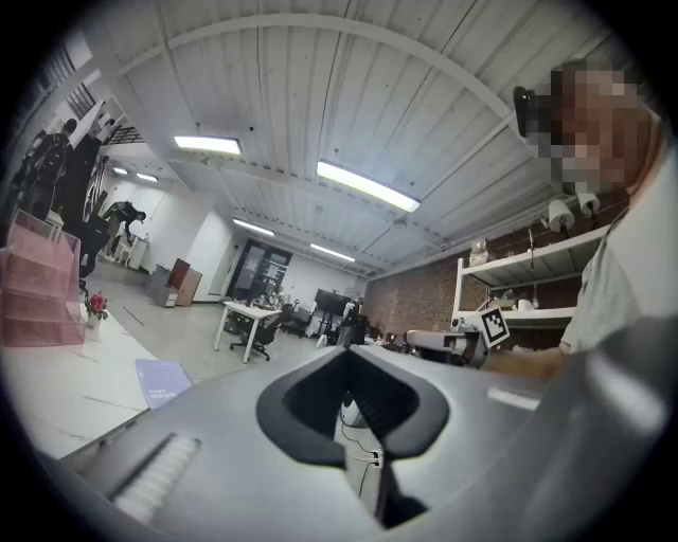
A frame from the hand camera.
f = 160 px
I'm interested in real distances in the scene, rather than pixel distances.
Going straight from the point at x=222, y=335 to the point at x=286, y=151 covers three hundred thirty-one centimetres.
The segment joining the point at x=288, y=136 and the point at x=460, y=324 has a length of two hundred thirty-three centimetres.
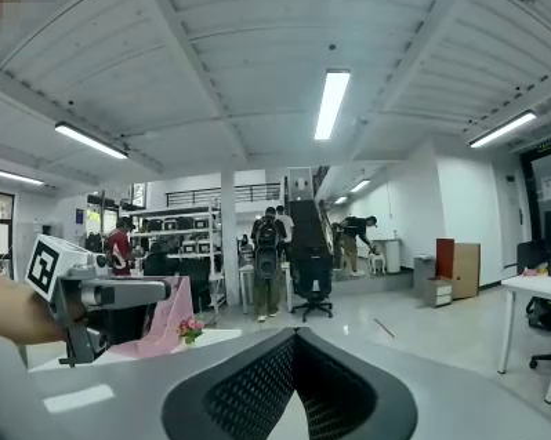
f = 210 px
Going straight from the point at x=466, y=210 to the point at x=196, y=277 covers four hundred thirty-three centimetres.
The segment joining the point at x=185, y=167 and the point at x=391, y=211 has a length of four hundred sixty-four centimetres.
